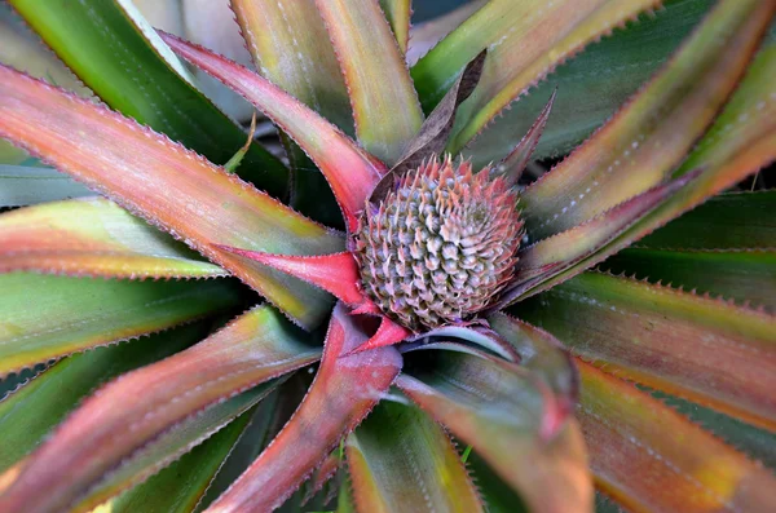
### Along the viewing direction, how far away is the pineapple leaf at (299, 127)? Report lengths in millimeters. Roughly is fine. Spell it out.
three hundred ninety millimetres

